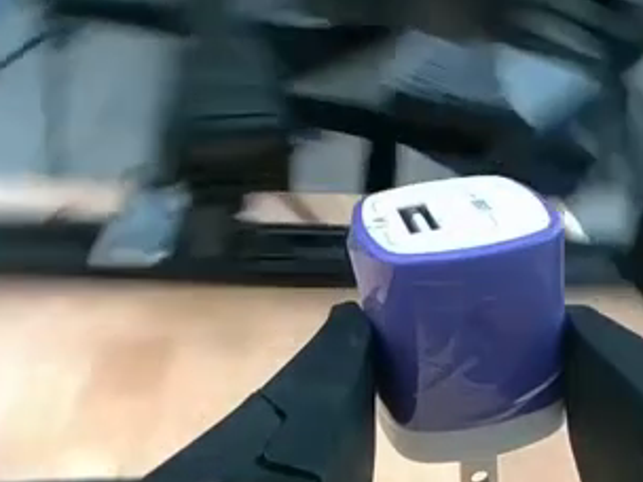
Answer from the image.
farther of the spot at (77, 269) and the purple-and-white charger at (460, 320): the spot at (77, 269)
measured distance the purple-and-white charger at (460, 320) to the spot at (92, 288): 465 mm
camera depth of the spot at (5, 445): 385 mm
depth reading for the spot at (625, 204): 551 mm
